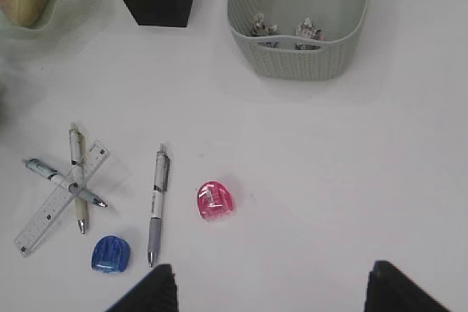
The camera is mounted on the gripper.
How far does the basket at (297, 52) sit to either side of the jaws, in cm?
3.8 centimetres to the right
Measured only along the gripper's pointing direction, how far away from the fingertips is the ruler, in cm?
~34.9 centimetres
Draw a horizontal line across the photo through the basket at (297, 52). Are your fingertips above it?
No
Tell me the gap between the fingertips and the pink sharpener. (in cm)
~35.4 centimetres
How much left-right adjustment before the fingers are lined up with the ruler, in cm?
23.9 centimetres to the left
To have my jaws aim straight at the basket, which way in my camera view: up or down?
Up
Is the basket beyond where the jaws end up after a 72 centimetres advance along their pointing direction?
No
